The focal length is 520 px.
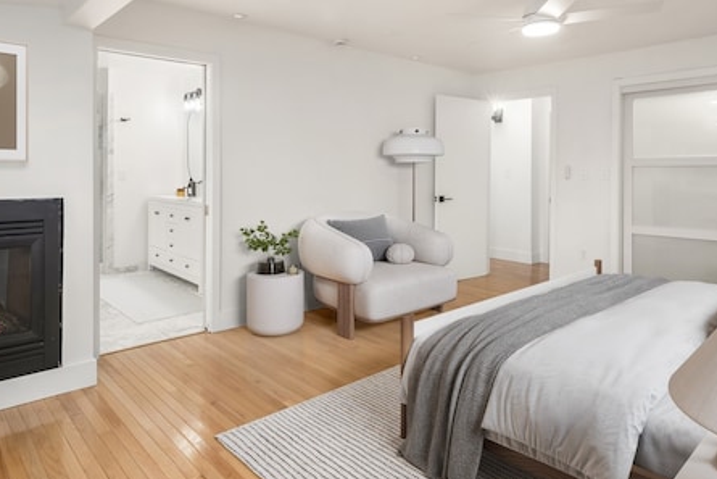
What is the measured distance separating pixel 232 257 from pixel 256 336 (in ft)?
2.18

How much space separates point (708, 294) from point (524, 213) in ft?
15.7

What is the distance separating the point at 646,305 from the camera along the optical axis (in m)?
2.49

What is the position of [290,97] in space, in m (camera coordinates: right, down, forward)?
(-0.57, -1.21, 4.44)

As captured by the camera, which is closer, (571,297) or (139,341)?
(571,297)

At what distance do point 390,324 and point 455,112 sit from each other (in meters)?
2.73

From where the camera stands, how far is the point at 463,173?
19.5 feet

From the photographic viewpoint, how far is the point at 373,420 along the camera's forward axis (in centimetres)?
263

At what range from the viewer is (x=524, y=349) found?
1951 mm

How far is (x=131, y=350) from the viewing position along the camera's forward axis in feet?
12.1

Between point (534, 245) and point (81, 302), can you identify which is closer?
point (81, 302)

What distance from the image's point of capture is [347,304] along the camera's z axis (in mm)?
3938

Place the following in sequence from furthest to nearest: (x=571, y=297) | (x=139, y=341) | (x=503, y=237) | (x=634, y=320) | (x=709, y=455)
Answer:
1. (x=503, y=237)
2. (x=139, y=341)
3. (x=571, y=297)
4. (x=634, y=320)
5. (x=709, y=455)

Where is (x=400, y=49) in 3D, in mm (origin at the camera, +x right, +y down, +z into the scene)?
(400, -1798, 4921)

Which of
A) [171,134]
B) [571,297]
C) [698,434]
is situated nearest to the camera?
[698,434]

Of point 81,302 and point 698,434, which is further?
point 81,302

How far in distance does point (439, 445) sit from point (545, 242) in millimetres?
5883

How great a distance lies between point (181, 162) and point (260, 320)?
3.36 meters

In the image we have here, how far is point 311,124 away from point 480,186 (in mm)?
2446

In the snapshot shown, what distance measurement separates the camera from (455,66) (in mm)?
5769

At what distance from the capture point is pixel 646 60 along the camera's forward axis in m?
4.81

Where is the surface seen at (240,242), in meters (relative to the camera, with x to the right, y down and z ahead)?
(-0.94, 0.03, 4.20)

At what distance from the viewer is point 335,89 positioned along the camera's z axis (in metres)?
4.79
